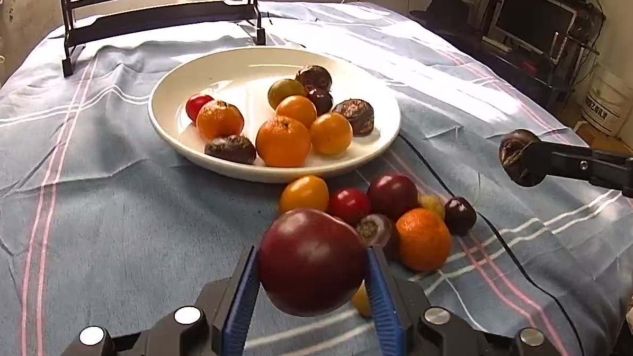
Moving the round dark-red plum toward the white plate at 384,139: up or down, as seen in the picture?
Answer: up
Considering the gripper fingers open to 1 inch, is the round dark-red plum too wide to fit between them?
Answer: yes
Toward the round dark-red plum: does the white plate at 384,139 go closer to the camera or farther from the camera?
Answer: closer
